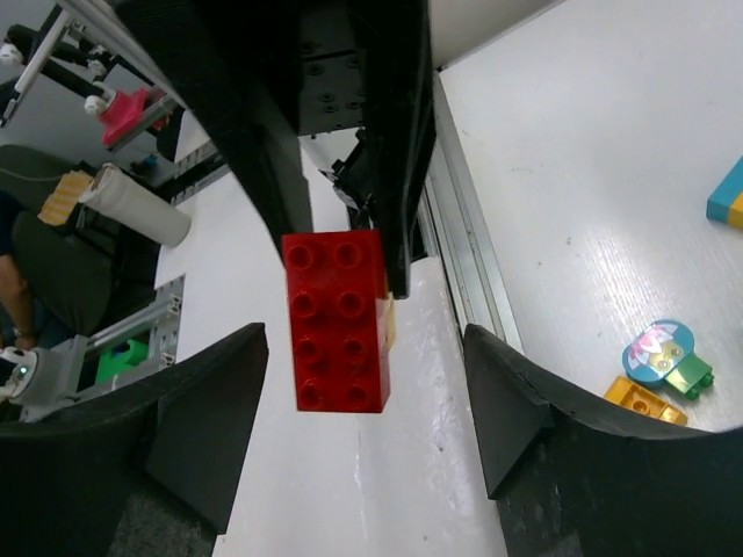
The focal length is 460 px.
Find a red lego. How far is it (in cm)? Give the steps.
Pixel: (337, 283)
Edge pixels: (332, 233), (348, 411)
Size in pixels = √((348 - 332)² + (411 - 233)²) = 179 px
Actual size ≈ 6.1 cm
Distance from the camera = focal length · actual size / size in pixels = 460 · 6.1 / 179 = 15.7 cm
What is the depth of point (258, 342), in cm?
13.9
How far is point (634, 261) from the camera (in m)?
0.467
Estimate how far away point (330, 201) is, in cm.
76.2
